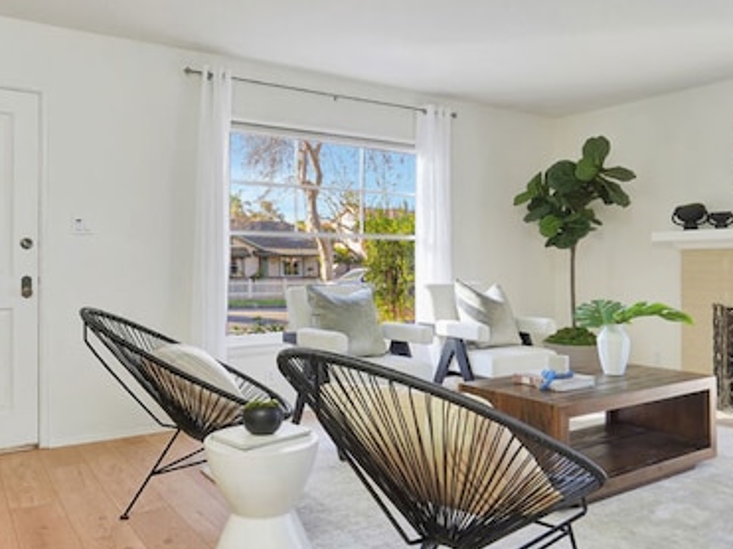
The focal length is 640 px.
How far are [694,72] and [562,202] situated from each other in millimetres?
1314

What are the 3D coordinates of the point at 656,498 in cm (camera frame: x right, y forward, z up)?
(123, 276, -95)

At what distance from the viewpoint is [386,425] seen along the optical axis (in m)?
1.55

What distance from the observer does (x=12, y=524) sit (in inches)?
97.5

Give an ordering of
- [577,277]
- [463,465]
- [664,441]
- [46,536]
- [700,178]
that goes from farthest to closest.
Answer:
[577,277], [700,178], [664,441], [46,536], [463,465]

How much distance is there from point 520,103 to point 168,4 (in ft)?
10.2

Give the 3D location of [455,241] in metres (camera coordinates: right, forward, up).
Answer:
(0.72, 5.22, 0.27)

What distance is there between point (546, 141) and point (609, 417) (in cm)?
307

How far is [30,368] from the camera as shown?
3.48 m

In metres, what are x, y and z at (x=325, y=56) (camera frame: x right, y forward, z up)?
(-0.27, 4.08, 1.42)

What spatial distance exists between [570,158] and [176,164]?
359 cm

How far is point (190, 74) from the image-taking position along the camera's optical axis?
3.97 meters

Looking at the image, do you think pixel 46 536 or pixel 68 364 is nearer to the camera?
pixel 46 536

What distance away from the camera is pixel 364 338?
12.2 ft

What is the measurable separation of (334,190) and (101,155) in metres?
1.67

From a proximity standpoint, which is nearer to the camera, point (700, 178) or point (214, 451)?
point (214, 451)

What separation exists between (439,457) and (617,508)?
4.93 feet

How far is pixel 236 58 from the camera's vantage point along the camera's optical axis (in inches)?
162

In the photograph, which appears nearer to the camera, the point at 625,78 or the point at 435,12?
the point at 435,12

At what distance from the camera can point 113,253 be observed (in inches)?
147

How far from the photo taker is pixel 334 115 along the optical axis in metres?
4.58

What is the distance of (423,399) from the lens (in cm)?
155

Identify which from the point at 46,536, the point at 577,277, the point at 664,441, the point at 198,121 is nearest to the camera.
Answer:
the point at 46,536
